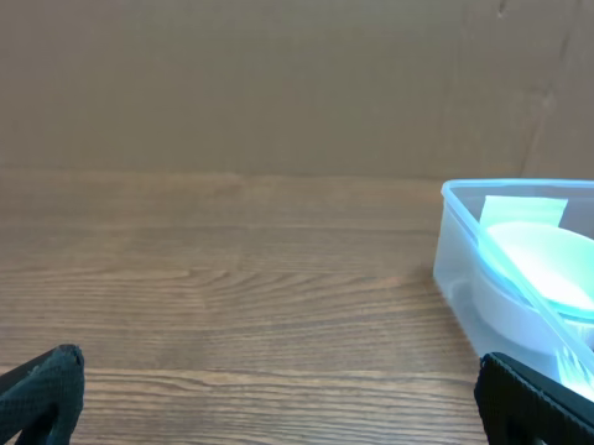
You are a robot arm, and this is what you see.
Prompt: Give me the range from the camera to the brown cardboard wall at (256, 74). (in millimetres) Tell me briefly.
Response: In this image, the depth of the brown cardboard wall at (256, 74) is roughly 545 mm.

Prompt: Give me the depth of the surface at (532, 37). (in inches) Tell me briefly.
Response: Seen from the camera, the surface at (532, 37) lies at a depth of 21.1 in.

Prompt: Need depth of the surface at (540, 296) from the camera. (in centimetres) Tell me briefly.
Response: Relative to the camera, the surface at (540, 296) sits at a depth of 23.9 cm.

